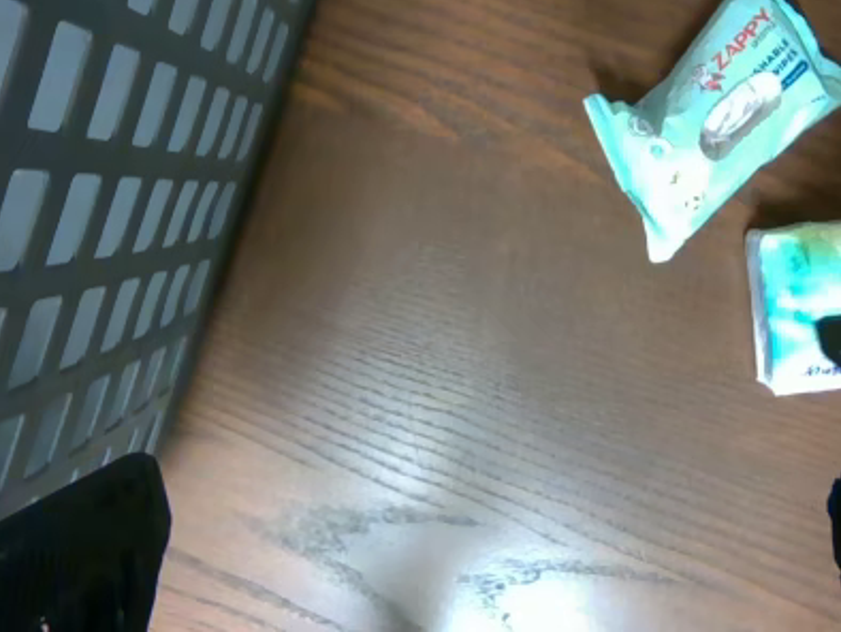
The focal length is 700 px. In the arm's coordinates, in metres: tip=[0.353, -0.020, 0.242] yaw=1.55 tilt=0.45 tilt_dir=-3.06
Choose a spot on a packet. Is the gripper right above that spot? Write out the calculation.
Packet: pixel (754, 86)
Where the gripper would land: (515, 314)
Offset right in the image ~ 0.102 m
Offset up in the image ~ 0.103 m
Image right, in the arm's axes = (cos(yaw), sin(yaw)) = (cos(1.55), sin(1.55)) = (0.021, 1.000)
Image up, in the arm's axes = (-sin(yaw), cos(yaw)) = (-1.000, 0.021)
Move = offset right * image right + offset up * image up = 0.102 * (0.021, 1.000) + 0.103 * (-1.000, 0.021) = (-0.101, 0.104) m
New position = tip + move = (0.353, -0.020) + (-0.101, 0.104) = (0.252, 0.084) m
Length of the move = sqrt((-0.101)**2 + 0.104**2) = 0.145 m
Lined up (within 0.02 m)? 0.145 >= 0.02, so no
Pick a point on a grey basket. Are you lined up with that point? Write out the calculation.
Grey basket: pixel (56, 5)
Where the gripper would land: (515, 314)
Offset right in the image ~ -0.103 m
Offset up in the image ~ 0.088 m
Image right, in the arm's axes = (cos(yaw), sin(yaw)) = (cos(1.55), sin(1.55)) = (0.021, 1.000)
Image up, in the arm's axes = (-sin(yaw), cos(yaw)) = (-1.000, 0.021)
Move = offset right * image right + offset up * image up = -0.103 * (0.021, 1.000) + 0.088 * (-1.000, 0.021) = (-0.090, -0.101) m
New position = tip + move = (0.353, -0.020) + (-0.090, -0.101) = (0.263, -0.121) m
Length of the move = sqrt((-0.090)**2 + (-0.101)**2) = 0.135 m
Lined up (within 0.02 m)? 0.135 >= 0.02, so no
